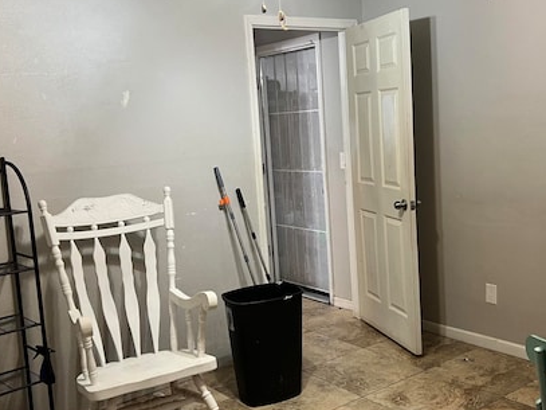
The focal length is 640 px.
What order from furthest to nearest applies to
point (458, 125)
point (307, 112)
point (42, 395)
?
1. point (307, 112)
2. point (458, 125)
3. point (42, 395)

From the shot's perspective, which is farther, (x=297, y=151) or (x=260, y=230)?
(x=297, y=151)

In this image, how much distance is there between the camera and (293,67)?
4.92m

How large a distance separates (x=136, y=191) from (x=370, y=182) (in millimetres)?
1528

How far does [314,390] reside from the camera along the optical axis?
344 cm

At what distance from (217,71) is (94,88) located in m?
0.73

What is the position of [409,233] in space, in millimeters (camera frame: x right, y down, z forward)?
(796, 163, 3728)

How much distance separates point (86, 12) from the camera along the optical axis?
125 inches

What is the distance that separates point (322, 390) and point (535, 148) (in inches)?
67.3

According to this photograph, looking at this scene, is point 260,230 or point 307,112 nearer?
point 260,230

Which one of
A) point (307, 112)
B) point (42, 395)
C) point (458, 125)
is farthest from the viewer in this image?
point (307, 112)

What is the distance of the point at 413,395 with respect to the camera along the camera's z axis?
3.28 m

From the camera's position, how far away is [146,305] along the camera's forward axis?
11.2 feet

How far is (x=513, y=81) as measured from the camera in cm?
344

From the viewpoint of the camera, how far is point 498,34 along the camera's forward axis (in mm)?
3474

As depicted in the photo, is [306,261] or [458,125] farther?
[306,261]

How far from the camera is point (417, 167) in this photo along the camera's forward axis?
4045 mm

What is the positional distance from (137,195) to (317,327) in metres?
1.70

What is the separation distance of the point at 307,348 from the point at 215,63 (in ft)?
6.01

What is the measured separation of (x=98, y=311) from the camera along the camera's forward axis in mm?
3330

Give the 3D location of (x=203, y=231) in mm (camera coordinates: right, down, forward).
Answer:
(-394, 150, 3638)

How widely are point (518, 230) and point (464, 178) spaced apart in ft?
1.45

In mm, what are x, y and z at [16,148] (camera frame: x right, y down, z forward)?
(-1203, -265, 3026)
